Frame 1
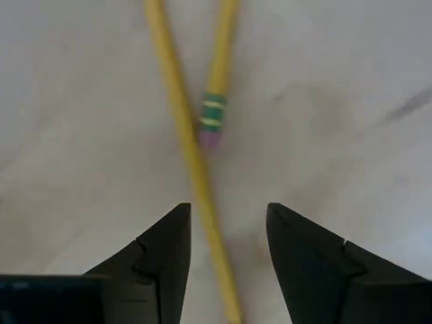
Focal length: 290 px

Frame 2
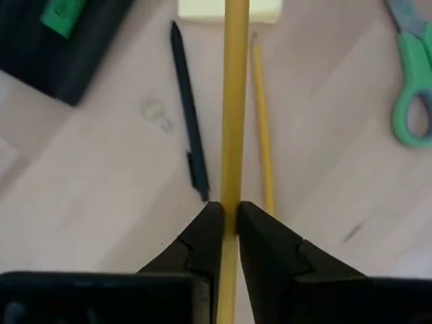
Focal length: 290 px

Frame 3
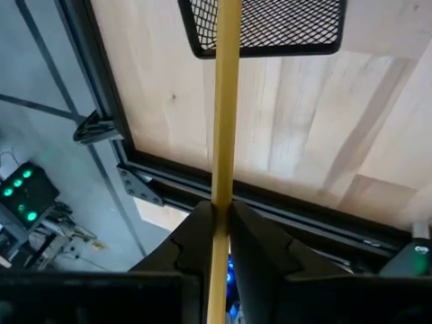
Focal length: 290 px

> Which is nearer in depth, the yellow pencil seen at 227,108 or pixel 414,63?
The yellow pencil seen at 227,108
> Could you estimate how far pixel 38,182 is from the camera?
2782 mm
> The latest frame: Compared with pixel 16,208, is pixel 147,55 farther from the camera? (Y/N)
N
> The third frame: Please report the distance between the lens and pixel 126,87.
290 mm
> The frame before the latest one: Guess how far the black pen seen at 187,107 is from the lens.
227 mm
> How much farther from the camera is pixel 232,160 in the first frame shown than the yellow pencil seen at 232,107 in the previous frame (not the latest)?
34 mm
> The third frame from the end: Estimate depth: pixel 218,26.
110 mm
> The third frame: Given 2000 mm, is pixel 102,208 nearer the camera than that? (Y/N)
N
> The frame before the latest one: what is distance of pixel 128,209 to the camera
230 mm
